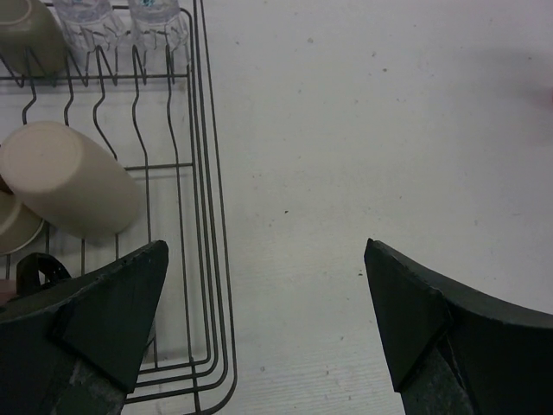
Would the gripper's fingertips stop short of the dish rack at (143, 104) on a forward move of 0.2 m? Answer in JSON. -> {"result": true}
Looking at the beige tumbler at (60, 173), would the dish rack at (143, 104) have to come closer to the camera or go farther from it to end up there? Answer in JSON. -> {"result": "closer"}
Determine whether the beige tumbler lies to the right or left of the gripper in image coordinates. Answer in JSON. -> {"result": "left"}
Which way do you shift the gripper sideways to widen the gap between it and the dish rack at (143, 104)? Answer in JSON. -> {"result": "right"}
